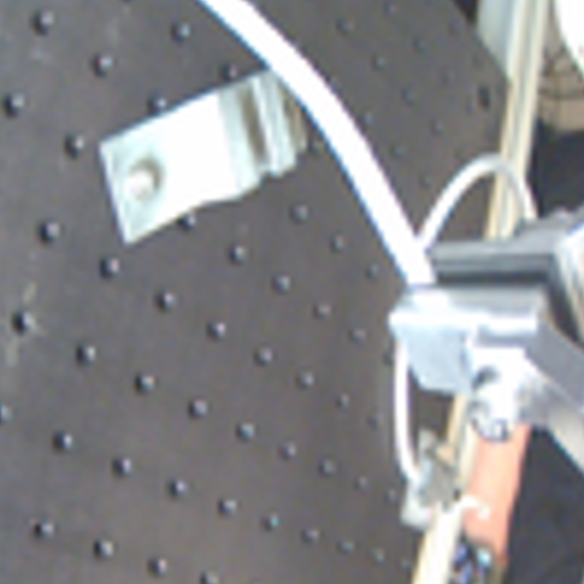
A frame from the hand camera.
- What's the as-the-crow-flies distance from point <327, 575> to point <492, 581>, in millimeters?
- My estimate is 133 mm.
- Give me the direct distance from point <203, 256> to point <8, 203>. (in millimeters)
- Looks like 76 mm.
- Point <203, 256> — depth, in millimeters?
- It's 238 mm away.
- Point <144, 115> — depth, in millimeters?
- That's 220 mm.
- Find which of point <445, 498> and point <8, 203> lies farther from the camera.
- The more distant is point <445, 498>.
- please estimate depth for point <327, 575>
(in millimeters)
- Looks like 283 mm.
